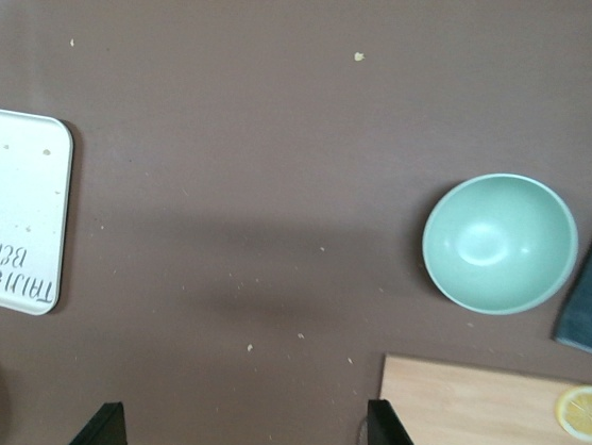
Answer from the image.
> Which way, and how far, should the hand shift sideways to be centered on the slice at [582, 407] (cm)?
Right: 33.2 cm.
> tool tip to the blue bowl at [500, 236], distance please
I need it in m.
0.360 m.
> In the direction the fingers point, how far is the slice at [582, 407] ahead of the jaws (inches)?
9.5 in.
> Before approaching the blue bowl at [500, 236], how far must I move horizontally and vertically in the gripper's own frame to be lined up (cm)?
Right: 24.4 cm; up: 5.0 cm.
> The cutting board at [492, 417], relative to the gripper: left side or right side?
Right.
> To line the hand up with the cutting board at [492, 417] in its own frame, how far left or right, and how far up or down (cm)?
Right: 25.1 cm; down: 14.6 cm.
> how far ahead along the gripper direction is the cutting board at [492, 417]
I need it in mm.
262 mm.
